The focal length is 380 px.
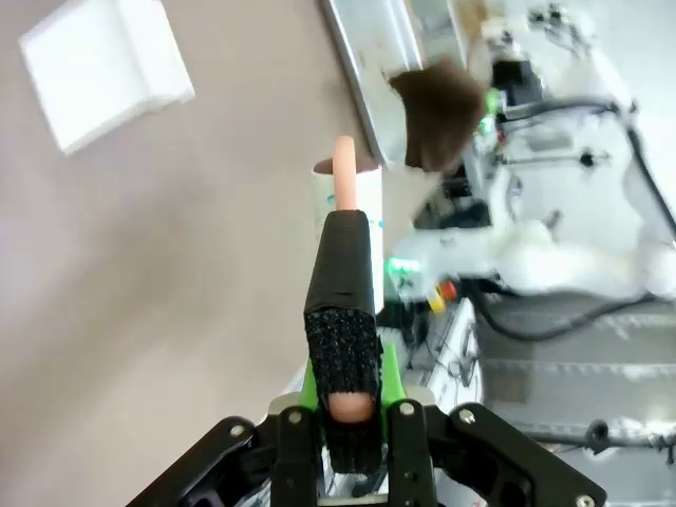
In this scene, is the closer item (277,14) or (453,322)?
(277,14)

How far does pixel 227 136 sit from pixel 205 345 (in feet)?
0.708

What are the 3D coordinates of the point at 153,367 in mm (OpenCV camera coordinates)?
(-171, 84, 304)

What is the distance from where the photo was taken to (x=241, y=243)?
1.290 feet

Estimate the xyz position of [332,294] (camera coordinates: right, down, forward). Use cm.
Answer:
(-0.4, 0.6, 10.1)

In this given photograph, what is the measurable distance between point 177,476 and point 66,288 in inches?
9.34

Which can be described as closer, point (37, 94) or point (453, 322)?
point (37, 94)

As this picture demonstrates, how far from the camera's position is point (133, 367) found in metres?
0.287

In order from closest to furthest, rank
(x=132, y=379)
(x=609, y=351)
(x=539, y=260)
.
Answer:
1. (x=132, y=379)
2. (x=539, y=260)
3. (x=609, y=351)

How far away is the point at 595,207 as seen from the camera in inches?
130.04

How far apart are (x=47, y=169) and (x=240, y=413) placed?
31.2cm

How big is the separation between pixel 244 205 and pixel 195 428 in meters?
0.238

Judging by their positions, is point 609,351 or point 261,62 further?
point 609,351

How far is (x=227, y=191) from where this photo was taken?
37.5 cm

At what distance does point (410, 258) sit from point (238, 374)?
64.8 centimetres

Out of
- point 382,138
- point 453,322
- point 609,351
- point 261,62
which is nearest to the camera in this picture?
point 261,62

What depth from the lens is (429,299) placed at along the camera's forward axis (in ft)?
3.569

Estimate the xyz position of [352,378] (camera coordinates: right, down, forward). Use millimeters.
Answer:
(2, 30, 105)

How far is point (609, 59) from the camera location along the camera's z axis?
99.96 inches

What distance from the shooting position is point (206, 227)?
1.161ft

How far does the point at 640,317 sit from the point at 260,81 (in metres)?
4.125

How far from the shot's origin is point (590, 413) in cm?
255.5

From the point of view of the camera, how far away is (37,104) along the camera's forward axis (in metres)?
0.199
